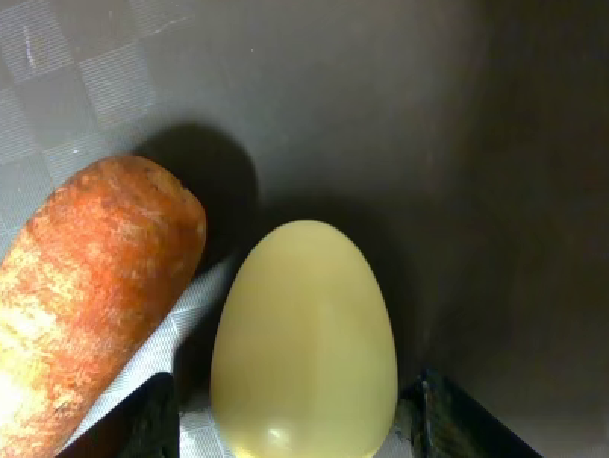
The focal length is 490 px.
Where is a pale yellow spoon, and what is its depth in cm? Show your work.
Position in the image: (303, 358)
Opposite edges: (212, 364), (396, 364)
Size in the image = 396 - 212 = 184 px
Actual size ≈ 3.4 cm
Depth = focal length × actual size / size in the image = 490 × 3.4 / 184 = 9.1 cm
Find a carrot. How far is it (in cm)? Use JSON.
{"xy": [96, 272], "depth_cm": 6.8}
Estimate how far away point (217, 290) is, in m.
0.094
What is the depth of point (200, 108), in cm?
8.8
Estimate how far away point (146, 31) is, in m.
0.086
